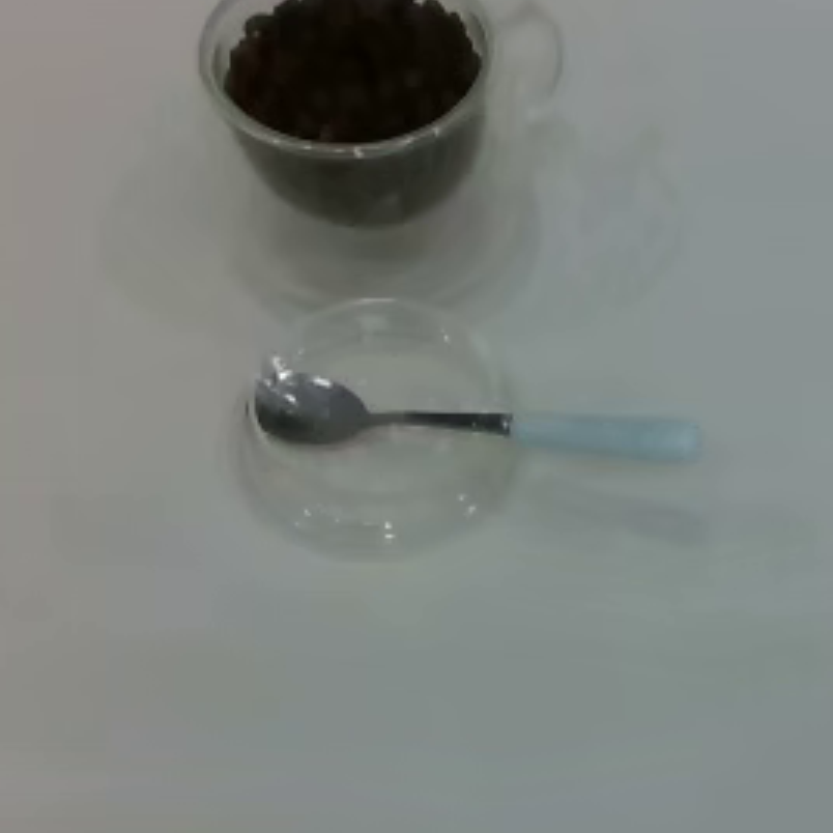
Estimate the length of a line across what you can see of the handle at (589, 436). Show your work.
Physical span ≈ 5.7 cm
Edges: (510, 434), (697, 440)
Span in the image = √((697 - 510)² + (440 - 434)²) = 187 px
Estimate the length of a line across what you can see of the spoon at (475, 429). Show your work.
Physical span ≈ 13.2 cm
Edges: (257, 403), (692, 456)
Span in the image = √((692 - 257)² + (456 - 403)²) = 438 px
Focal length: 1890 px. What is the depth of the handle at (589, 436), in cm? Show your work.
Depth = focal length · physical span / span in the image = 1890 · 5.7 / 187 = 57.6 cm
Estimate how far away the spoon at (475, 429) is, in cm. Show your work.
Depth = focal length · physical span / span in the image = 1890 · 13.2 / 438 = 57.0 cm
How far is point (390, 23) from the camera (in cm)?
57.2
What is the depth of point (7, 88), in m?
0.642
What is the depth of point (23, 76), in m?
0.646
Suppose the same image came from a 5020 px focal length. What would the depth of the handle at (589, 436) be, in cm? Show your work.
Depth = focal length · physical span / span in the image = 5020 · 5.7 / 187 = 153.0 cm
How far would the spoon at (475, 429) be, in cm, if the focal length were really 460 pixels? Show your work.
Depth = focal length · physical span / span in the image = 460 · 13.2 / 438 = 13.9 cm
